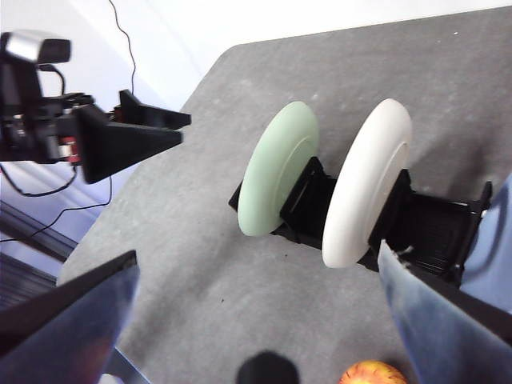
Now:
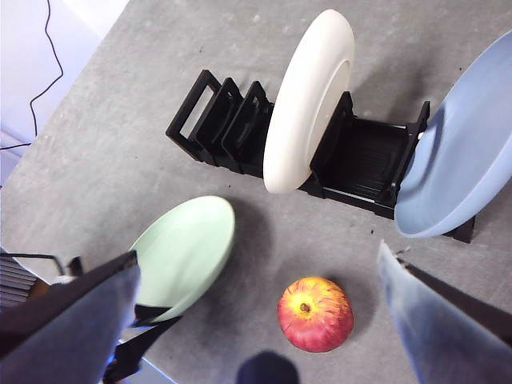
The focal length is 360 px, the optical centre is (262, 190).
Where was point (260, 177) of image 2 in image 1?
[317, 248]
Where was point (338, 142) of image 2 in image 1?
[396, 218]
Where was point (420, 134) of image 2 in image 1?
[483, 212]
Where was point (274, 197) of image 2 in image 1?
[331, 270]
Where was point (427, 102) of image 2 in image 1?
[489, 182]
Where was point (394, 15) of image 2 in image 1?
[450, 94]
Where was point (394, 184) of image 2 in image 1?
[458, 266]
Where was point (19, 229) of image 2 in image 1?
hidden
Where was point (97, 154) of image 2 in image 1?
[164, 218]
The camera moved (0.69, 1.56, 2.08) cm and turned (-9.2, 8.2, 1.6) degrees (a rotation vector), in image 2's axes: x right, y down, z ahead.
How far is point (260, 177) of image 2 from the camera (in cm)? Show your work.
Match in image 1: (317, 248)
Lens distortion: small
Corrected for the turn = (317, 248) rotated by (9.2, -8.2, -1.6) degrees = (265, 188)
Parallax in y = 188 − 177 = 11 px
Pixels from centre = 188 − 190 = -2 px
Depth = (focal length × move down − pixels from centre × move ahead) ÷ parallax = (360 × 1.56 − (-2) × 2.08) ÷ 11 = (561.6 − (-4.16)) ÷ 11 = 565.76 ÷ 11 = 51.4 cm
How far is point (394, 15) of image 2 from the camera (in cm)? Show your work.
Match in image 1: (450, 94)
Lens distortion: small
Corrected for the turn = (450, 94) rotated by (9.2, -8.2, -1.6) degrees = (394, 32)
Parallax in y = 32 − 15 = 17 px
Pixels from centre = 32 − 190 = -158 px
Depth = (focal length × move down − pixels from centre × move ahead) ÷ parallax = (360 × 1.56 − (-158) × 2.08) ÷ 17 = (561.6 − (-328.64)) ÷ 17 = 890.24 ÷ 17 = 52.4 cm
